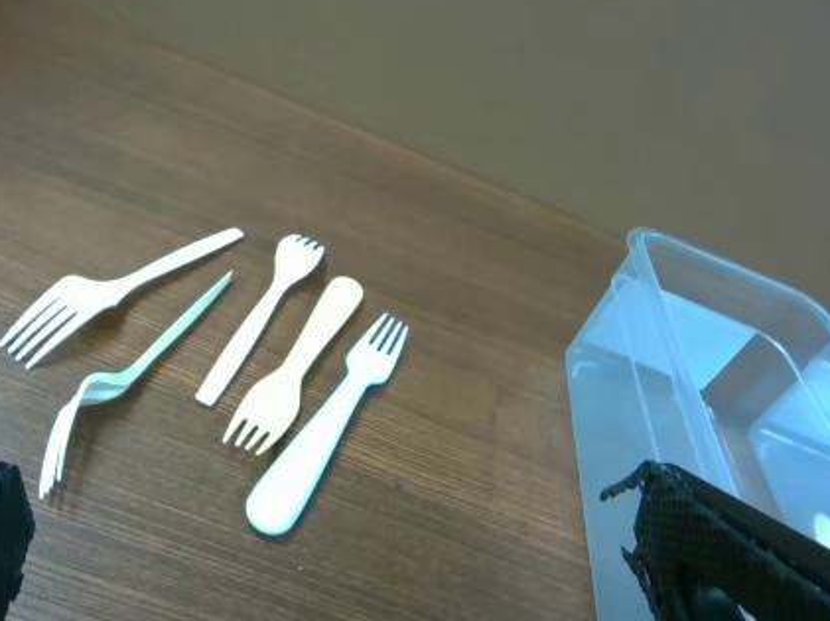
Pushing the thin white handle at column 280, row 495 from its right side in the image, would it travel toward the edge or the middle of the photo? the edge
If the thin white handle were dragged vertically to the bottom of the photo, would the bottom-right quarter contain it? no
